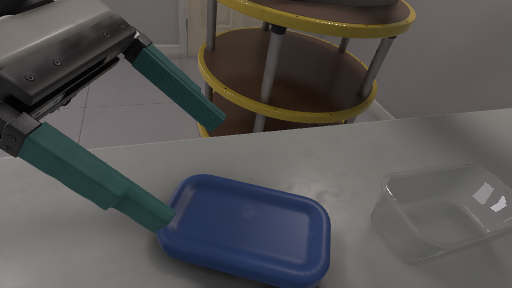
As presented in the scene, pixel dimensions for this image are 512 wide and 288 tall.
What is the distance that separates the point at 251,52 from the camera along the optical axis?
921mm

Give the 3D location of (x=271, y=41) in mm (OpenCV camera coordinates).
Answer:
(34, -225, 614)

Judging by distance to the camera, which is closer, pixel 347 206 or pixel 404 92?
pixel 347 206

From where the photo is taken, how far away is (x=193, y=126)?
163.8 cm

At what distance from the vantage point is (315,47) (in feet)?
3.39

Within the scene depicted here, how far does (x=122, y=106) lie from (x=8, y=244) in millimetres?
1568

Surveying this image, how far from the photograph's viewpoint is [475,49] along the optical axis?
1.35 m

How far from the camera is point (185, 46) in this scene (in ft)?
7.17

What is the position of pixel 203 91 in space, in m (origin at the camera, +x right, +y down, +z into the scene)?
(-0.360, -0.360, 1.923)

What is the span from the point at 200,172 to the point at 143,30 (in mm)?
2025

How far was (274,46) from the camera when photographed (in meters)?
0.62

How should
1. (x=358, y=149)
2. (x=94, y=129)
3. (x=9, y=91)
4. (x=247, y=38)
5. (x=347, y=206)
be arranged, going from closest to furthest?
(x=9, y=91) → (x=347, y=206) → (x=358, y=149) → (x=247, y=38) → (x=94, y=129)

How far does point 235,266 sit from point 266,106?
503 mm

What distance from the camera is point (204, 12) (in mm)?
2082

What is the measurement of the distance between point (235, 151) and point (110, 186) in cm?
22.1

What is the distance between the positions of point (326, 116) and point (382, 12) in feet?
0.90

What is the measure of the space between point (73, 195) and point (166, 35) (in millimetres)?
2053

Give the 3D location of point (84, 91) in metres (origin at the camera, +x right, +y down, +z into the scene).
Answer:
(-1.059, -0.324, 1.731)

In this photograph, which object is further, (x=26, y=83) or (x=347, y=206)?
(x=347, y=206)

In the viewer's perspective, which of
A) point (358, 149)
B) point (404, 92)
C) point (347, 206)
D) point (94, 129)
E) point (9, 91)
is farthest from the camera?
point (404, 92)

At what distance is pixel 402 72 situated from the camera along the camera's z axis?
5.750 ft

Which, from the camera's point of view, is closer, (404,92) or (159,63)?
(159,63)

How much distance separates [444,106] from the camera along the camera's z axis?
152.0cm
